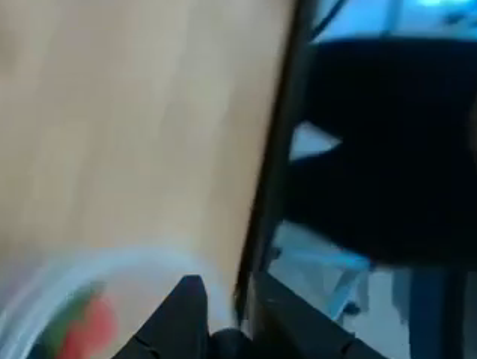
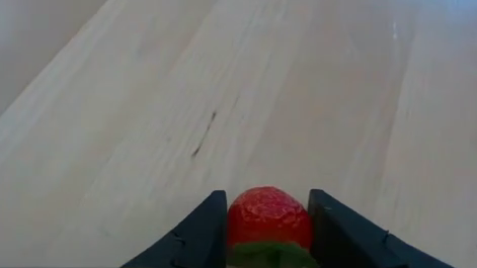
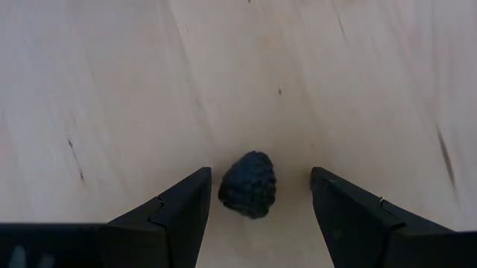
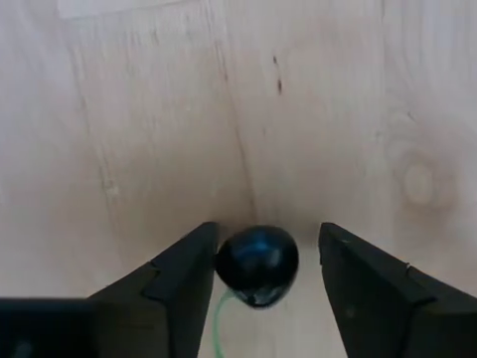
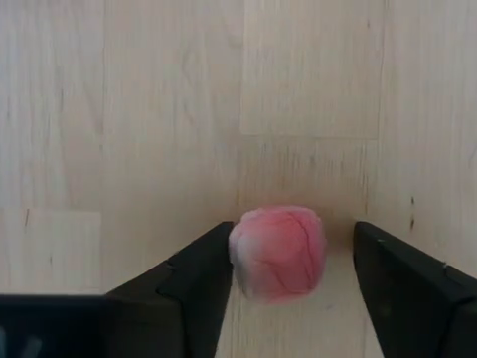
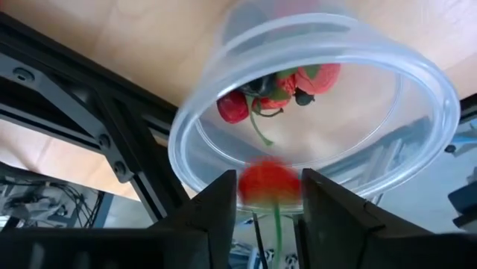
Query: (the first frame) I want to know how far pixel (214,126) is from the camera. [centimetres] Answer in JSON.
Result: {"result_cm": 32.5}
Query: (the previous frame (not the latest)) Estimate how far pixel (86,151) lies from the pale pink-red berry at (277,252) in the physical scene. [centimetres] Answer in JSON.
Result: {"result_cm": 7.5}
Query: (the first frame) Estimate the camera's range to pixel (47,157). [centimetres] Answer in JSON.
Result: {"result_cm": 22.9}
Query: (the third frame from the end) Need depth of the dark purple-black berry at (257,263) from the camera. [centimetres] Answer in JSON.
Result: {"result_cm": 9.1}
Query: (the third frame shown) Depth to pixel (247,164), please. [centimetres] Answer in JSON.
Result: {"result_cm": 10.5}
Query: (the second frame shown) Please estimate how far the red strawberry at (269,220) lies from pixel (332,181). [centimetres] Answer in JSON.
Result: {"result_cm": 3.9}
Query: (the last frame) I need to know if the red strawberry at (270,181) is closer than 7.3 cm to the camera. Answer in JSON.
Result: {"result": false}
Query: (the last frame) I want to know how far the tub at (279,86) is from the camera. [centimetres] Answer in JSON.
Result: {"result_cm": 14.3}
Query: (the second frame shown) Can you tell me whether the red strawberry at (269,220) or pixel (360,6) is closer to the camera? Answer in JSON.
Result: {"result": "red strawberry at (269,220)"}
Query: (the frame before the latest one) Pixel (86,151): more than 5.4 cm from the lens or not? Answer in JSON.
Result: {"result": true}
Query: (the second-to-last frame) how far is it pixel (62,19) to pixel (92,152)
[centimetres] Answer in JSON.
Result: {"result_cm": 4.7}
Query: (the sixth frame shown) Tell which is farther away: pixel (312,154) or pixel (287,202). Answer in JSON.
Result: {"result": "pixel (312,154)"}
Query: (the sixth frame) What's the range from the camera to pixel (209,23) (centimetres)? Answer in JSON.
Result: {"result_cm": 13.8}
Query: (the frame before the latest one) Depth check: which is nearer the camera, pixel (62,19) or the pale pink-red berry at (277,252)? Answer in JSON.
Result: {"result": "pale pink-red berry at (277,252)"}
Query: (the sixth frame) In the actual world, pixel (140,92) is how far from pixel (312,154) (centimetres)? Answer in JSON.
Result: {"result_cm": 17.7}
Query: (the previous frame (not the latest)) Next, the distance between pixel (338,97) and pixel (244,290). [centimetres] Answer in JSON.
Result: {"result_cm": 7.2}
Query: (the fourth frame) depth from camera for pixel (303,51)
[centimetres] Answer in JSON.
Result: {"result_cm": 9.4}
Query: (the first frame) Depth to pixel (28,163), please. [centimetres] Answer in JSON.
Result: {"result_cm": 22.1}
